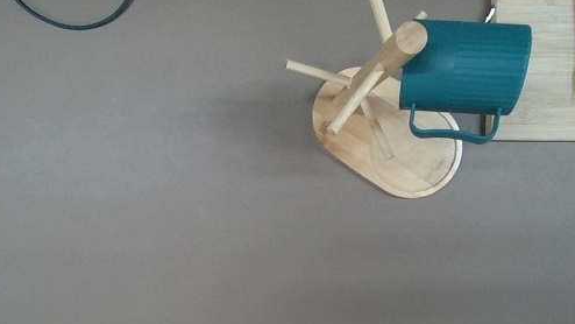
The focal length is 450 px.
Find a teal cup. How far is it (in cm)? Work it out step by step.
Location: (470, 68)
Edge pixels: (402, 72), (522, 86)
Apparent size = sqrt((522 - 402)^2 + (86 - 72)^2) = 121 px
Real size ≈ 9.8 cm
Depth = focal length * real size / apparent size = 450 * 9.8 / 121 = 36.4 cm
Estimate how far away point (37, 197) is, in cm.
63.8
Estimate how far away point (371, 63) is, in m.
0.405
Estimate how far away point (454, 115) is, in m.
0.625
